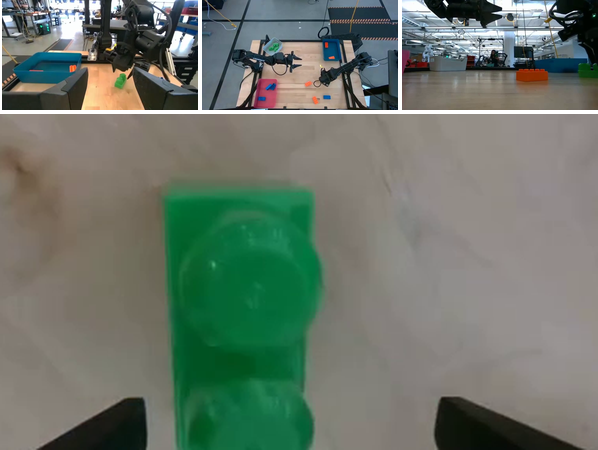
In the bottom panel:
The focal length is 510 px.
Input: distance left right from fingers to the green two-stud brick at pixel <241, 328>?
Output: 11 millimeters left
